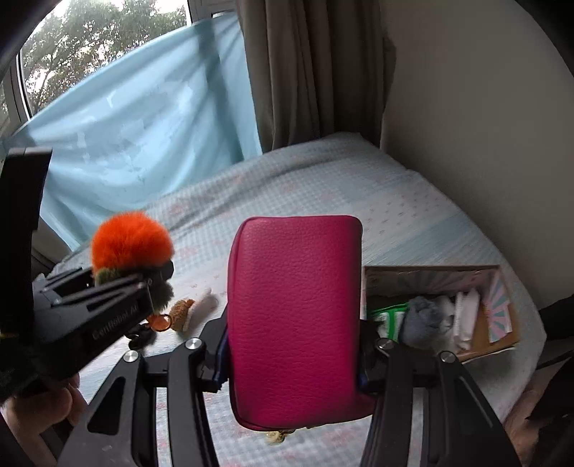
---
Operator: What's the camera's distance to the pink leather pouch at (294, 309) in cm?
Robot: About 8 centimeters.
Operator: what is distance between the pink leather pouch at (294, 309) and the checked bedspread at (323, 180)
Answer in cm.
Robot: About 59 centimeters.
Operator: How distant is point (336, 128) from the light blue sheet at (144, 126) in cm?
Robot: About 79 centimeters.
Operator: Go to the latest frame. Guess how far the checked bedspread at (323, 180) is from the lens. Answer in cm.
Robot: About 62 centimeters.
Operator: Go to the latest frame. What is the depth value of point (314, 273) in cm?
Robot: About 9 centimeters.
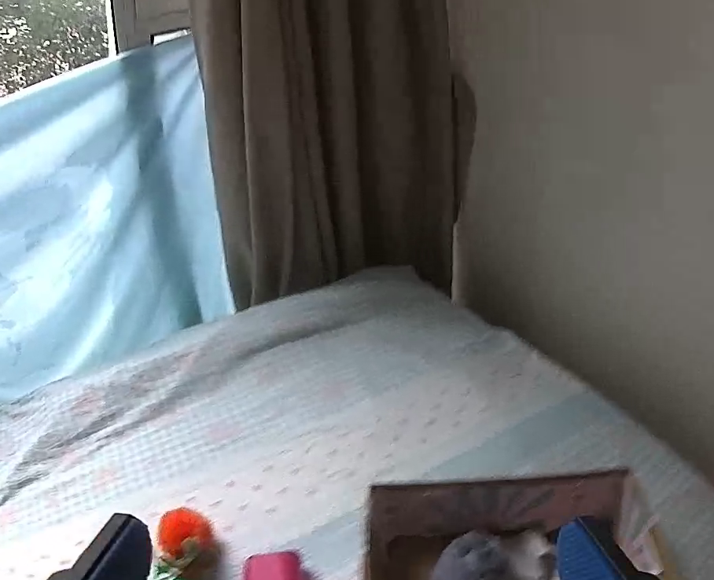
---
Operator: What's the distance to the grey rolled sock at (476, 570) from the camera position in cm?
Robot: About 40 centimeters.
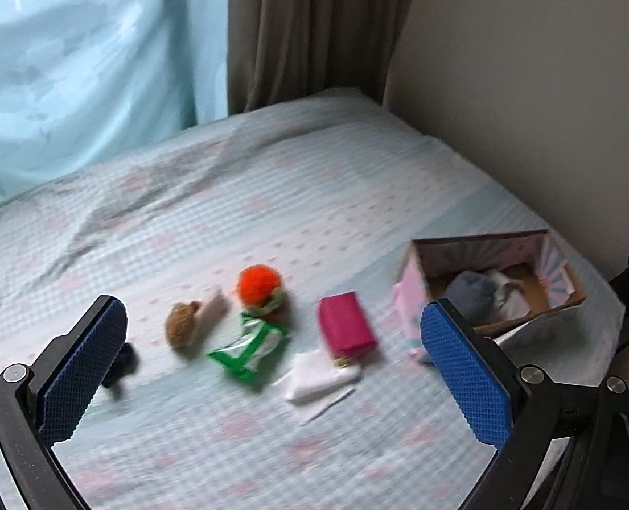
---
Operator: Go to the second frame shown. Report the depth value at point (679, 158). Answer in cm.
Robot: About 60 centimeters.
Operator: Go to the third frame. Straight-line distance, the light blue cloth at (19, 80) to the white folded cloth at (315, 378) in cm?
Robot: About 94 centimeters.
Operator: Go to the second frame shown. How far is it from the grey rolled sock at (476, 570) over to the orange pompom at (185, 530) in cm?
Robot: About 33 centimeters.
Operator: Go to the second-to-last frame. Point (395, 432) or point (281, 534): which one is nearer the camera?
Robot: Point (281, 534).
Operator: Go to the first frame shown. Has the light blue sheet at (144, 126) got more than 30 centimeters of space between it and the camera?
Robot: Yes.
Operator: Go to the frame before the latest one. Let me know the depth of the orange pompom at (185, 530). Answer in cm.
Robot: About 48 centimeters.
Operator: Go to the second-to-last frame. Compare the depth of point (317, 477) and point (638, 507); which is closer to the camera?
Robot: Point (638, 507).
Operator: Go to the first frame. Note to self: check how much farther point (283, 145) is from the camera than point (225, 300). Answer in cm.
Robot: About 35 centimeters.
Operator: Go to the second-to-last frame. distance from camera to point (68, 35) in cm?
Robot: About 82 centimeters.
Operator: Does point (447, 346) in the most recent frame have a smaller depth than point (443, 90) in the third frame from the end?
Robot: Yes.
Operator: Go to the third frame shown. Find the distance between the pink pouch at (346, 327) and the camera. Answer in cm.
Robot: About 49 centimeters.
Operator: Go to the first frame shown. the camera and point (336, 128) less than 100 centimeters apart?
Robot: Yes.
